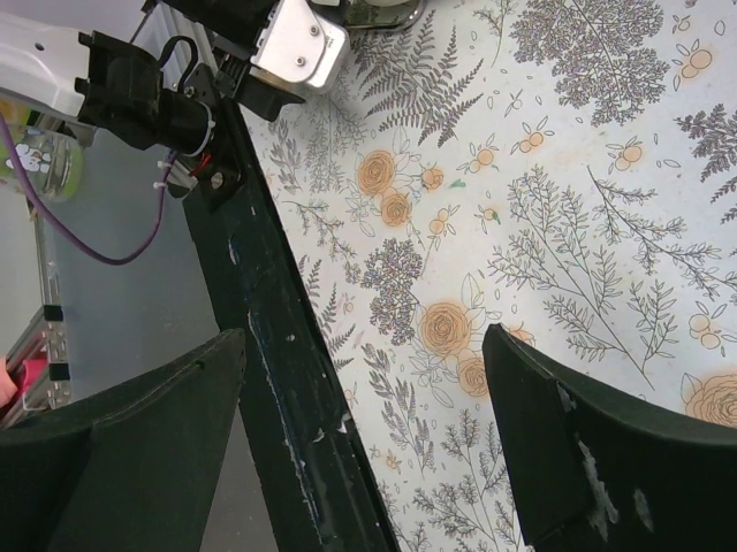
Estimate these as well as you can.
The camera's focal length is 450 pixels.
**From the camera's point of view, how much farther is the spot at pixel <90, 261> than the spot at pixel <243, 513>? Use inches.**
Roughly 11.0 inches

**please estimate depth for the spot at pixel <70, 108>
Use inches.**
Roughly 15.9 inches

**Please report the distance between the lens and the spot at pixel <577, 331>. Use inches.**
Roughly 10.9 inches

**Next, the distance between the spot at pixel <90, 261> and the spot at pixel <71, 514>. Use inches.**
Roughly 30.4 inches

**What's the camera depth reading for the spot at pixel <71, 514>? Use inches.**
Roughly 2.5 inches

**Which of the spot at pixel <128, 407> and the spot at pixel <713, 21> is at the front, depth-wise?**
The spot at pixel <128, 407>

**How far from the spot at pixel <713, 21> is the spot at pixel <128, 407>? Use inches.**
Roughly 13.4 inches

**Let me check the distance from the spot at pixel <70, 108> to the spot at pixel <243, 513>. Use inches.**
Roughly 16.2 inches

